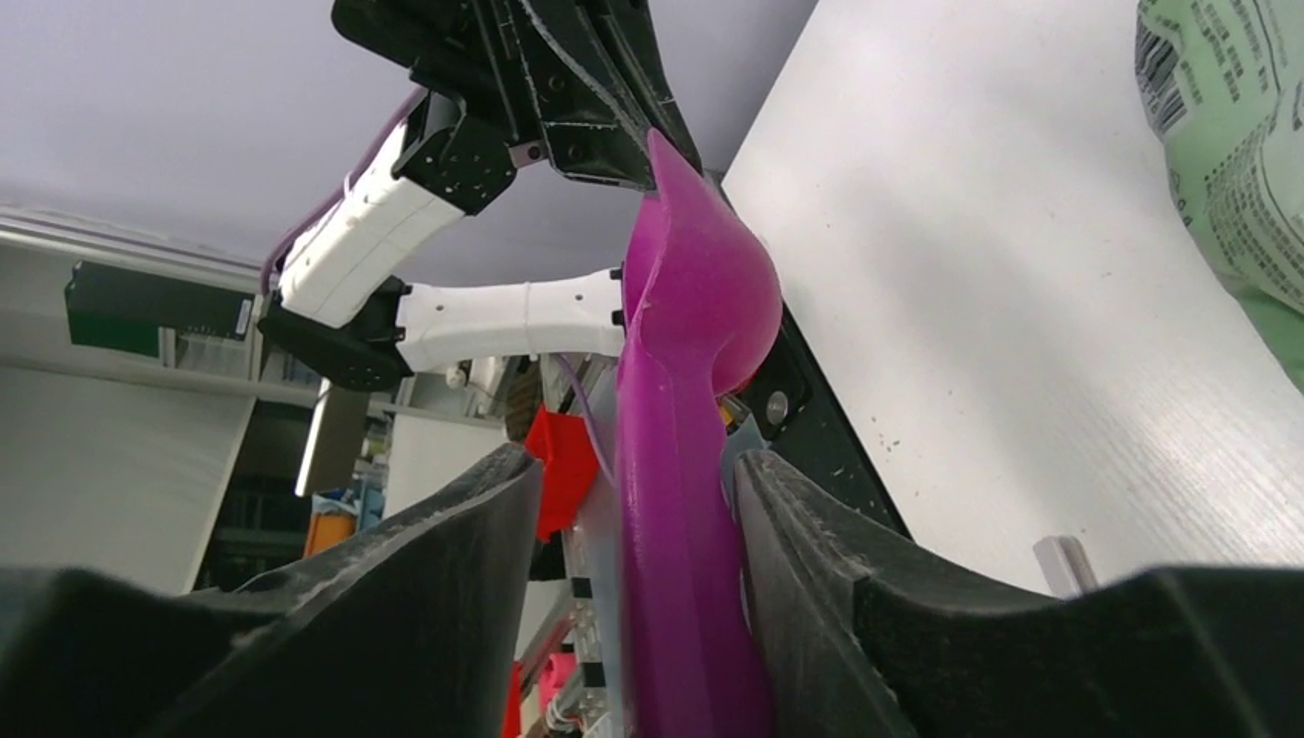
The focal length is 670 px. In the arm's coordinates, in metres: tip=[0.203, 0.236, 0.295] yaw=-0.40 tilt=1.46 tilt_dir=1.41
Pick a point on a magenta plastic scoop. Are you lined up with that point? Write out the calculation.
Magenta plastic scoop: at (703, 303)
Going straight down, the gripper lands at: (635, 447)
Gap right in the image: about 0.004 m
Gap up in the image: about 0.040 m
Image right, in the arm's axes = (cos(yaw), sin(yaw)) = (cos(-0.40), sin(-0.40)) = (0.921, -0.389)
Image up, in the arm's axes = (-sin(yaw), cos(yaw)) = (0.389, 0.921)
Move = gap right * image right + gap up * image up = 0.004 * (0.921, -0.389) + 0.040 * (0.389, 0.921) = (0.019, 0.035) m
New position = tip + move = (0.203, 0.236) + (0.019, 0.035) = (0.222, 0.271) m
Length of the move = sqrt(0.019^2 + 0.035^2) = 0.040 m
Lined up (within 0.02 m)? 0.040 >= 0.02, so no
